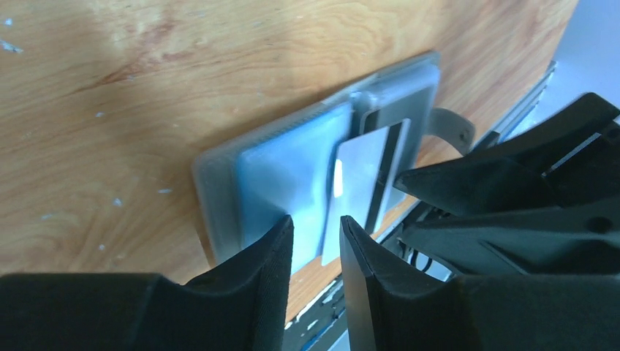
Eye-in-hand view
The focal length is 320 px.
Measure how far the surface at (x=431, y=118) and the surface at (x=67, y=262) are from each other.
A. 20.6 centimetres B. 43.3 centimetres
A
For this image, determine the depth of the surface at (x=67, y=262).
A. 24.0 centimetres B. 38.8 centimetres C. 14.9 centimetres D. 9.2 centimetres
D
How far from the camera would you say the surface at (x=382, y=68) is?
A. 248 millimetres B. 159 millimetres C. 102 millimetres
B
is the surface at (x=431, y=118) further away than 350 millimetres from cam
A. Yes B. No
B
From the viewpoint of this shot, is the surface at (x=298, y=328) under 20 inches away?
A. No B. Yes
B
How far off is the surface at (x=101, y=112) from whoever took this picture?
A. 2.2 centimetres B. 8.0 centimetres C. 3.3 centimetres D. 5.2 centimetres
B
